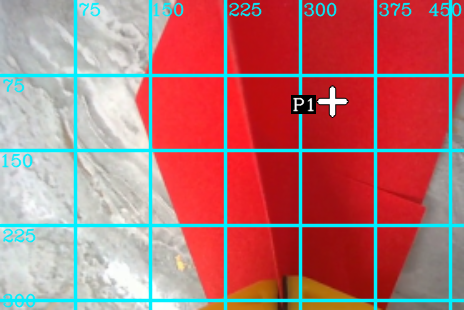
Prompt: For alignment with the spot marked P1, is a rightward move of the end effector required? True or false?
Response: True.

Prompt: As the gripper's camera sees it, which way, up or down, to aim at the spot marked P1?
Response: Up.

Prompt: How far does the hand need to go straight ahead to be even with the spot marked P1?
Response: 0.028 m.

